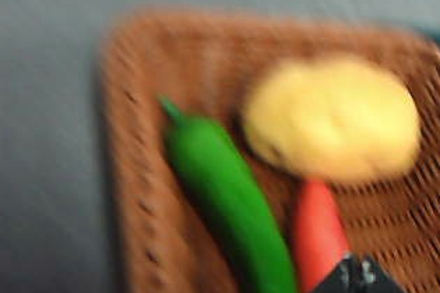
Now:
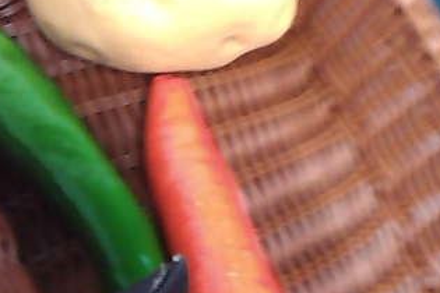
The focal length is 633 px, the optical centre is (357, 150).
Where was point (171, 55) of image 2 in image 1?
[331, 167]
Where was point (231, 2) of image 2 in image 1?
[381, 139]
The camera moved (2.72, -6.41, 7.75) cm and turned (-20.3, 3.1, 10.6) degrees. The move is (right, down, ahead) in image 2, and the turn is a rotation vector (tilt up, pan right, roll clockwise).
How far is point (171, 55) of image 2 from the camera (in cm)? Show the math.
Match in image 1: (331, 167)
Lens distortion: small
Without the rotation = (331, 167) rotated by (20.3, -3.1, -10.6) degrees = (276, -56)
Parallax in y = -56 − 55 = -111 px
Pixels from centre = -56 − 150 = -206 px
Depth = (focal length × move down − pixels from centre × move ahead) ÷ parallax = (633 × (-6.41) − (-206) × 7.75) ÷ (-111) = (-4057.53 − (-1596.5)) ÷ (-111) = -2461.03 ÷ (-111) = 22.2 cm
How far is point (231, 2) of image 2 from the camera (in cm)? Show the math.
Match in image 1: (381, 139)
Lens distortion: small
Without the rotation = (381, 139) rotated by (20.3, -3.1, -10.6) degrees = (323, -97)
Parallax in y = -97 − 2 = -99 px
Pixels from centre = -97 − 150 = -247 px
Depth = (focal length × move down − pixels from centre × move ahead) ÷ parallax = (633 × (-6.41) − (-247) × 7.75) ÷ (-99) = (-4057.53 − (-1914.25)) ÷ (-99) = -2143.28 ÷ (-99) = 21.6 cm
